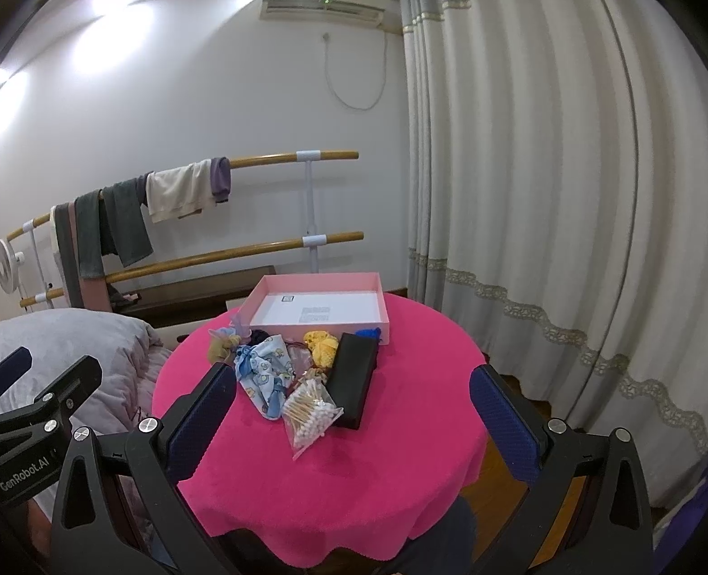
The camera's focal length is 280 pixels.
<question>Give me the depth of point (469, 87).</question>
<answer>About 106.0 cm from the camera.</answer>
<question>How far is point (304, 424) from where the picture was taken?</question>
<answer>Point (304, 424) sits about 29.0 cm away.</answer>
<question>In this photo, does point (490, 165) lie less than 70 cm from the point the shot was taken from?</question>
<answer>Nope.</answer>
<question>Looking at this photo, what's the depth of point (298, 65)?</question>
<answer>132.4 cm from the camera.</answer>
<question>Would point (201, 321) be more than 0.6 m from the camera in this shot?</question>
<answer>Yep.</answer>
